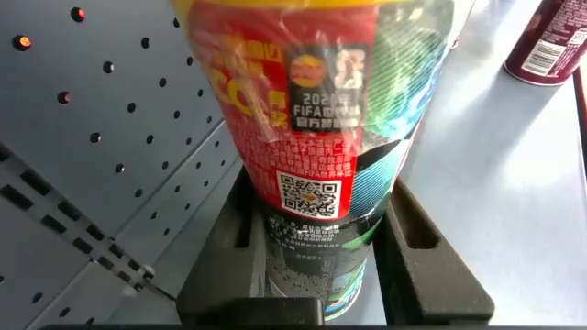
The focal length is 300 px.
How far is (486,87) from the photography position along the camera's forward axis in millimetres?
344

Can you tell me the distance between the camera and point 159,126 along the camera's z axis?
19.7 cm

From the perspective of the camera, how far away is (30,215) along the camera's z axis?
147mm

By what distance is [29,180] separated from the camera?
0.140m

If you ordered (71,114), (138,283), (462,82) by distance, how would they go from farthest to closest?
(462,82) > (138,283) > (71,114)

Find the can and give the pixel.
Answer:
(321, 137)

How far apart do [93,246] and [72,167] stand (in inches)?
2.16

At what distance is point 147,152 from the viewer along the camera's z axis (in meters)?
0.197

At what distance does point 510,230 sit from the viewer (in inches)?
9.05

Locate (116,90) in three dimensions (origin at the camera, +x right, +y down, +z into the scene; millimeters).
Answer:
(-95, -44, 163)

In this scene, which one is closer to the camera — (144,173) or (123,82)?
(123,82)

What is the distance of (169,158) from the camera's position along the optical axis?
215mm

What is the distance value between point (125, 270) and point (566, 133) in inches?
15.88

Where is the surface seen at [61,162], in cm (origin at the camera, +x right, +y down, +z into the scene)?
(-11.6, -0.4, 15.1)

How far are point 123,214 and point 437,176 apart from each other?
0.823 ft

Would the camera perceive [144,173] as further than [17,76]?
Yes

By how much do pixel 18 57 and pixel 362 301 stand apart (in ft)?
0.738

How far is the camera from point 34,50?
0.410 feet
